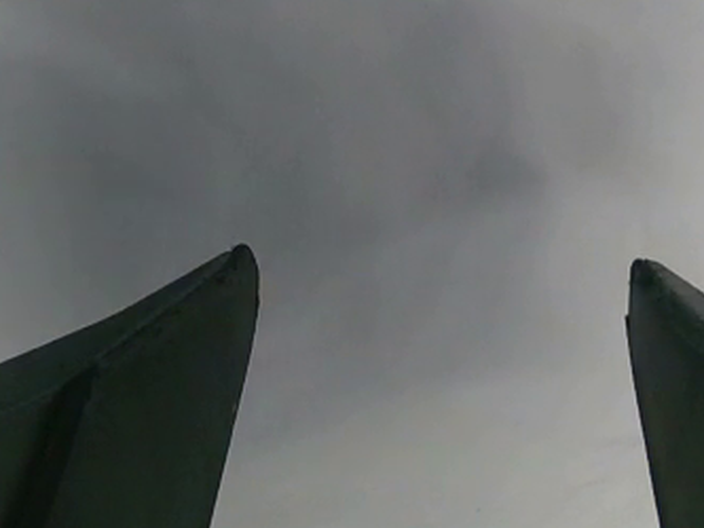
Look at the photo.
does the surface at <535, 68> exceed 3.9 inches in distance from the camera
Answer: Yes.
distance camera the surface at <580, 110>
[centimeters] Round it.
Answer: Approx. 18 centimeters.
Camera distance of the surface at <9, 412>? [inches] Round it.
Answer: Approx. 3 inches.
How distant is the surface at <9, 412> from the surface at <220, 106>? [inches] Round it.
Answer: Approx. 3 inches.
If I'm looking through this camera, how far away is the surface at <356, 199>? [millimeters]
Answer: Approx. 171 millimeters.
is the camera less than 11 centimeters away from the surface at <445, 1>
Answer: No.
